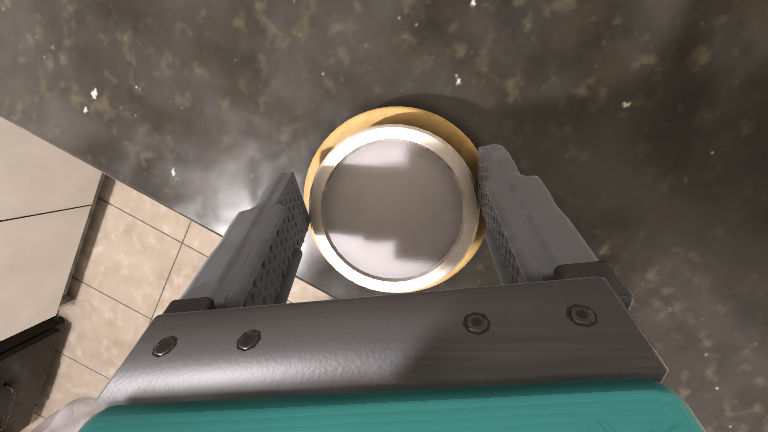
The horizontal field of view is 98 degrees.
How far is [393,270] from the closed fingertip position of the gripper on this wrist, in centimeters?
4.2

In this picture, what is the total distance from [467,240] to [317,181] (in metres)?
0.075

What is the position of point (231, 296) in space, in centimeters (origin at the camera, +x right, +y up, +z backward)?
(-4.1, -2.2, -9.1)

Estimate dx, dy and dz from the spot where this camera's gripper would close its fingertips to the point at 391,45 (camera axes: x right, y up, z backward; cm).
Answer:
(0.2, 8.0, -3.0)

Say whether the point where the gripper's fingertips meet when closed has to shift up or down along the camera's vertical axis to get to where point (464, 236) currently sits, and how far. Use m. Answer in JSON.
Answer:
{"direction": "down", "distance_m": 0.023}

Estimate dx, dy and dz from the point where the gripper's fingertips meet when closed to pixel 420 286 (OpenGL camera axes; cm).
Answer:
(1.6, -4.8, -0.9)

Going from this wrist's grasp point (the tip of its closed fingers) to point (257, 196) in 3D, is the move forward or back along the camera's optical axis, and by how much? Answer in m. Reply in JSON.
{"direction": "forward", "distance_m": 0.055}

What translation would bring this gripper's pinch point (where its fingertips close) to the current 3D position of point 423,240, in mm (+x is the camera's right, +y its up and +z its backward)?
(17, -25, -6)

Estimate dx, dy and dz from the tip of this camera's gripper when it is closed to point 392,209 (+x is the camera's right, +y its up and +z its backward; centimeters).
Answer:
(0.2, -1.0, -0.5)

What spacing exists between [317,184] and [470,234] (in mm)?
75

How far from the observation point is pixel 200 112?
0.201 meters

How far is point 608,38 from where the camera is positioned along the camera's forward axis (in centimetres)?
17.2

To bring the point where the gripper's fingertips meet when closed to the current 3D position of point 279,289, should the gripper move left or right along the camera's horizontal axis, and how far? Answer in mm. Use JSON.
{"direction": "left", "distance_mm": 40}

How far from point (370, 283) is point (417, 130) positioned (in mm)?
76

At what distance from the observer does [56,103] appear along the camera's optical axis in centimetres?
20.8

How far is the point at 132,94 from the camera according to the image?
20.2cm

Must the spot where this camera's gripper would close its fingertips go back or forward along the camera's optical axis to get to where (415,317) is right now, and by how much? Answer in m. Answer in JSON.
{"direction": "back", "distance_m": 0.090}

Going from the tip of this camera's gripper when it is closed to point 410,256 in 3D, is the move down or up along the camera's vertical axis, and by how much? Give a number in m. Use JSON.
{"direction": "down", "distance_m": 0.033}

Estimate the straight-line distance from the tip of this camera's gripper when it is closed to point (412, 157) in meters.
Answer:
0.017

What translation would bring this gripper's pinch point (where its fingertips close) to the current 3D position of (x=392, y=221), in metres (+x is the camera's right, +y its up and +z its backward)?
(0.002, -0.016, -0.006)
